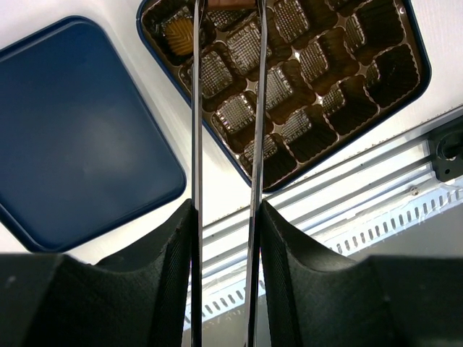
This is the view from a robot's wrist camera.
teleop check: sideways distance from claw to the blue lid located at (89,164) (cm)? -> About 13.8 cm left.
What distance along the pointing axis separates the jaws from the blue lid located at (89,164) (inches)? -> Roughly 4.2 in ahead of the tips.
